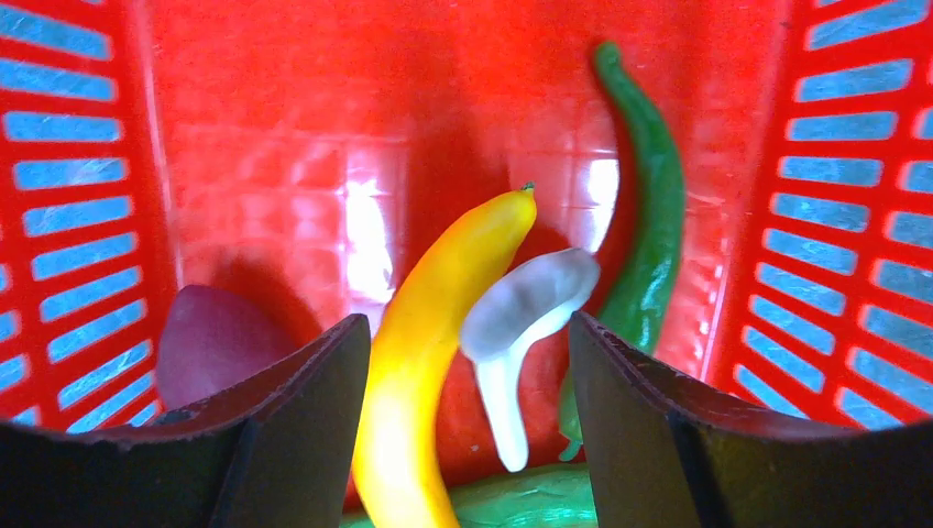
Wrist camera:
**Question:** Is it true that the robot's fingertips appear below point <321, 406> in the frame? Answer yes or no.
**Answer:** No.

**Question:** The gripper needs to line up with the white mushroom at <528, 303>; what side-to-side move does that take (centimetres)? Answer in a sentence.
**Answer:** I need to move sideways to line up with the white mushroom at <528, 303>, and the move is 2.1 centimetres right.

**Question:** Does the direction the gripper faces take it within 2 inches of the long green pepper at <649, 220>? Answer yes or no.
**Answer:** no

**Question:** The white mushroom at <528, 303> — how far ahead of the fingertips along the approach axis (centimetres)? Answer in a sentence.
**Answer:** Measured along the approach axis, the fingertips are short of the white mushroom at <528, 303> by 1.3 centimetres.

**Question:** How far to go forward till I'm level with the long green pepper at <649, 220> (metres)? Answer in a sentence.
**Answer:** The approach depth from the fingertips to the long green pepper at <649, 220> is about 0.051 metres.

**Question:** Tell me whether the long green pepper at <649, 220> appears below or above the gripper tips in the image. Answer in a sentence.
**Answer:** In the image, the long green pepper at <649, 220> is above the gripper tips.

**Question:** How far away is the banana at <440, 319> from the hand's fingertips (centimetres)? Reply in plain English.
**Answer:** Straight-line range from the fingertips to the banana at <440, 319>: 1.8 centimetres.

